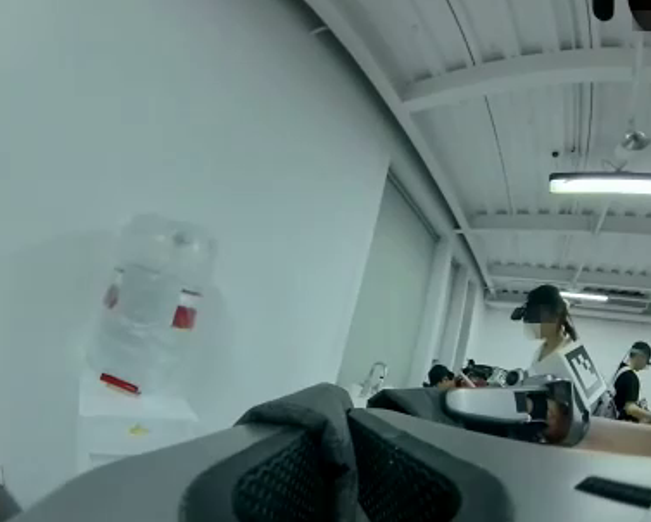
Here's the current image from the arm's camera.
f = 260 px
Question: What's the camera depth reading for pixel (145, 439)? No need to be exact.
Answer: about 49 centimetres

Question: What's the depth of pixel (208, 386) in this frame? No need to be exact.
Answer: about 93 centimetres

Question: Can you tell me which is farther away, pixel (532, 147) or pixel (223, 232)?
Answer: pixel (532, 147)

Question: So how far is pixel (223, 232) from pixel (235, 66)? No need to be exact.
Answer: about 76 centimetres

Question: How far into the scene is pixel (235, 66), counting from the camera? No need to be exact.
Answer: about 101 centimetres

Question: Compute the depth of pixel (553, 382) in camera coordinates. No need to be exact.
Answer: about 18 centimetres

